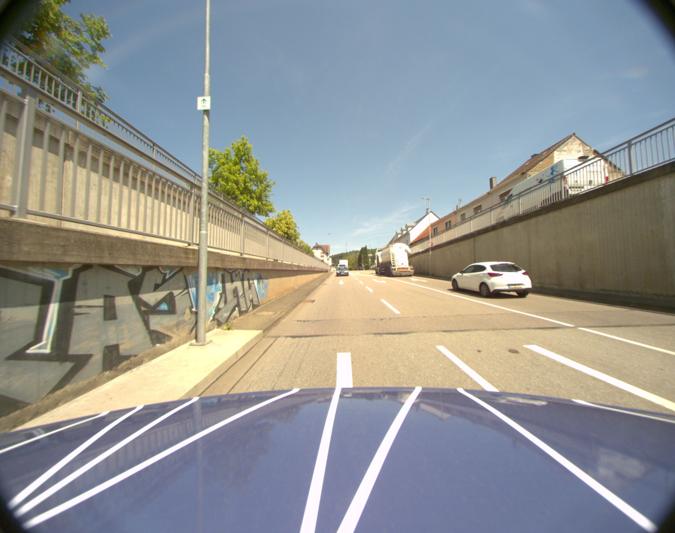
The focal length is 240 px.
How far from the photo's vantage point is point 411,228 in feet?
185

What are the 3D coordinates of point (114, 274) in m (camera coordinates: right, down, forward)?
(-2.73, 0.06, 2.88)

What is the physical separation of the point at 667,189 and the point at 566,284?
443 centimetres

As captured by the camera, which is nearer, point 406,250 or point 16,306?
point 16,306

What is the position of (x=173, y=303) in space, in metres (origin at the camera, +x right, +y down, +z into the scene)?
(-2.81, 0.58, 4.04)

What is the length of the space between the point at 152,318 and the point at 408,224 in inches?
2296

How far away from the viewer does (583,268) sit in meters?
9.52

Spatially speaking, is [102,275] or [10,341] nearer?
[10,341]

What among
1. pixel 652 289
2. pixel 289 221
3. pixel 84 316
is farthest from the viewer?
pixel 289 221

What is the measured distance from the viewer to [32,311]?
2190 mm

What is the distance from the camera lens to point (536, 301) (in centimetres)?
849

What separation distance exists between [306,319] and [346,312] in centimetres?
171

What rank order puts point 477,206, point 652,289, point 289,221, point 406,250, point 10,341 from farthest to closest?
point 289,221, point 477,206, point 406,250, point 652,289, point 10,341

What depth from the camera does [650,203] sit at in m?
7.43

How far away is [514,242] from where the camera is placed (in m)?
13.3

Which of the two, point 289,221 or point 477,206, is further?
point 289,221

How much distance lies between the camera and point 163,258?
12.0 ft

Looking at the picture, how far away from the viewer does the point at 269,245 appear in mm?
9653

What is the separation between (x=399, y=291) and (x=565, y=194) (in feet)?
28.9

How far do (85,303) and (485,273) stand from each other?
1162 cm

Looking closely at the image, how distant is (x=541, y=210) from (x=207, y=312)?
15.5 metres

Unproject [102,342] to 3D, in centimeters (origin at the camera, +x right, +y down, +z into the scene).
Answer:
(-281, 88, 282)

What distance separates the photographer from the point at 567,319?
22.7 feet
